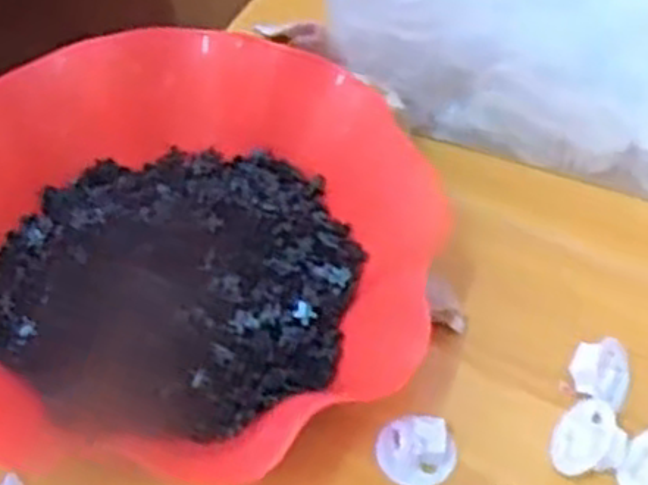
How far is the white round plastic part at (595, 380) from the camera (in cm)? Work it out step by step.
Endpoints: (613, 338), (613, 412)
Physical size ≈ 3.2 cm
Apparent size = 412 - 338 = 74 px
Focal length ≈ 1030 px
Depth = focal length * physical size / apparent size = 1030 * 3.2 / 74 = 44.5 cm
